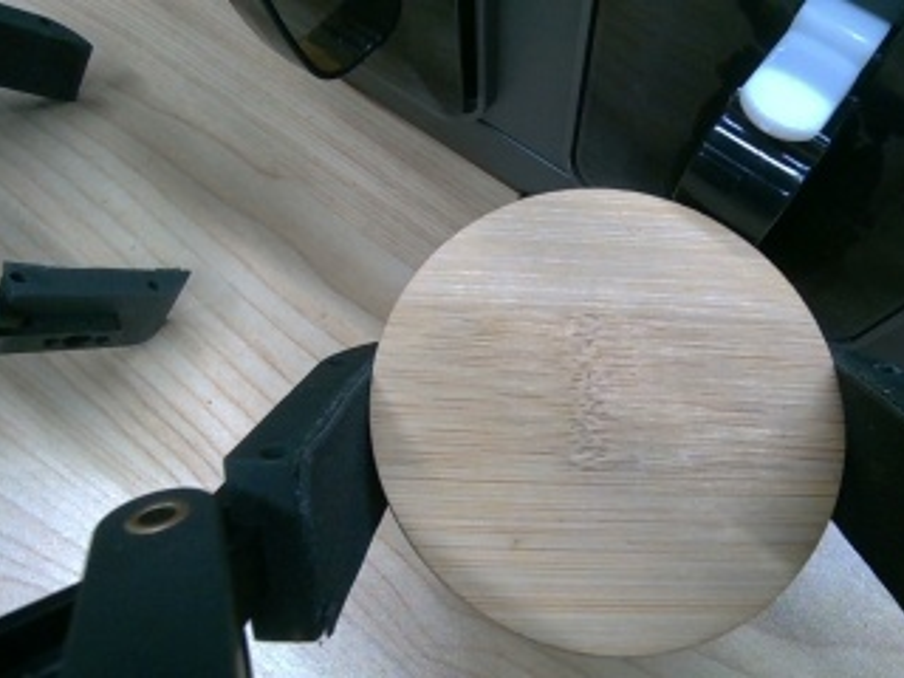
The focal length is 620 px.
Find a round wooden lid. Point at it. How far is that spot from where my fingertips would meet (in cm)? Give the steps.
Where the fingertips would meet: at (595, 374), depth ≈ 11.2 cm
Round wooden lid: at (608, 419), depth ≈ 8.3 cm
Ahead = object depth - fingertip depth = 8.3 - 11.2 = -2.9 cm
Right of the fingertips ≈ -0.1 cm
Down from the fingertips ≈ 0.4 cm
Straight-line distance = sqrt(ahead^2 + right^2 + down^2) = sqrt((-2.9)^2 + (-0.1)^2 + 0.4^2) = 2.9 cm
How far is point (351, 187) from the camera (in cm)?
19.5
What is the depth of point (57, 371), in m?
0.167
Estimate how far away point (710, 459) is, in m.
0.083
